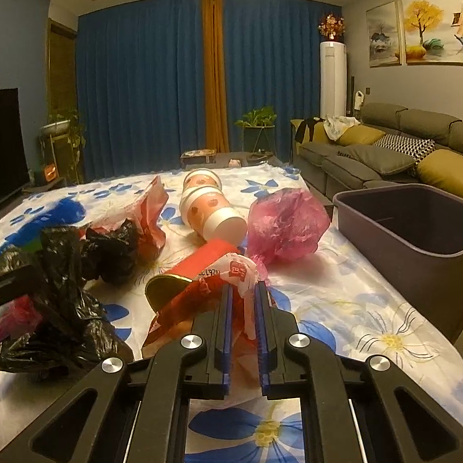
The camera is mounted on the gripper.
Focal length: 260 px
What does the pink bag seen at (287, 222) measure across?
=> Approx. 0.102 metres.
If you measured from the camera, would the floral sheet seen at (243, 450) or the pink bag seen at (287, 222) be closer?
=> The floral sheet.
